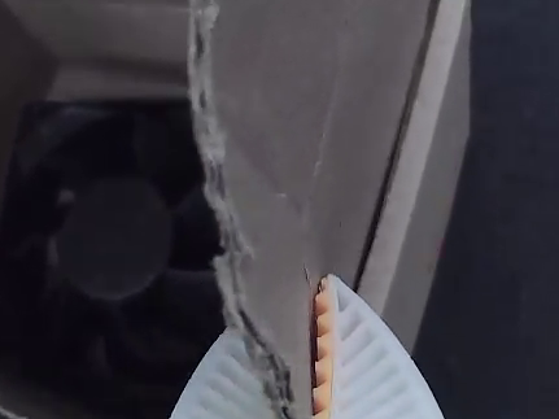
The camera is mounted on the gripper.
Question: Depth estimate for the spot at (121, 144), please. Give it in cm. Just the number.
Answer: 24

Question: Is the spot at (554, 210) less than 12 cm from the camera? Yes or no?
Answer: no

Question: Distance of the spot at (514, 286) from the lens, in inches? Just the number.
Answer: 9

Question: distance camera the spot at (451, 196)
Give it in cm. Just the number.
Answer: 23

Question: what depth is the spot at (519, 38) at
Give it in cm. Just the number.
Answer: 25

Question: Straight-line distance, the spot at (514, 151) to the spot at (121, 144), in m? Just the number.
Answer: 0.13

